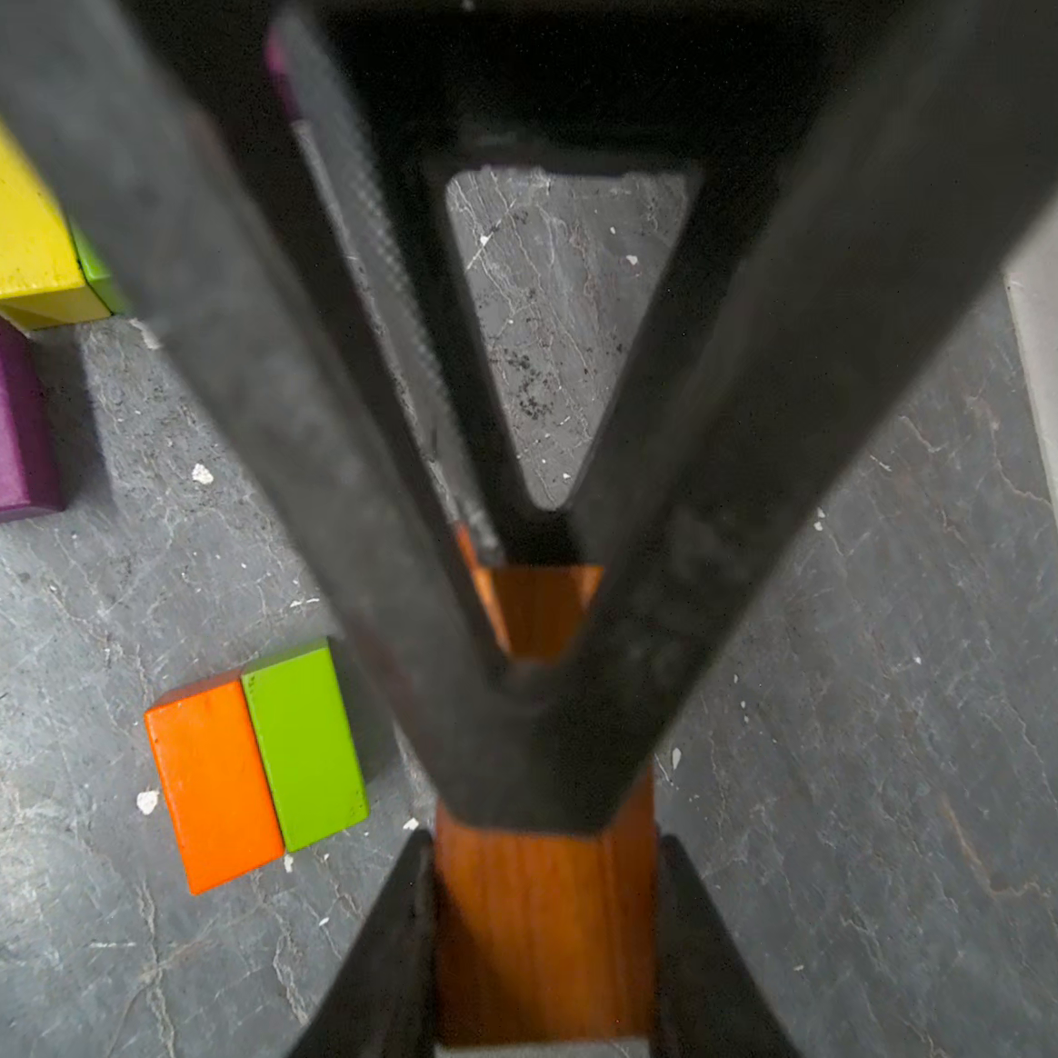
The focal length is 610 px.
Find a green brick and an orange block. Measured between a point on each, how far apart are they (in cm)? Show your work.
Green brick: at (307, 753), depth ≈ 21.2 cm
Orange block: at (198, 723), depth ≈ 20.0 cm
Difference across the image ≈ 3.4 cm
Depth difference = 21.2 − 20.0 = 1.2 cm
Distance = √(difference across the image² + depth difference²) = √(3.4² + 1.2²) = 3.6 cm
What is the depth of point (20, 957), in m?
0.203
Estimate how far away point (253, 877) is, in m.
0.230
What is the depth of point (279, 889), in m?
0.233
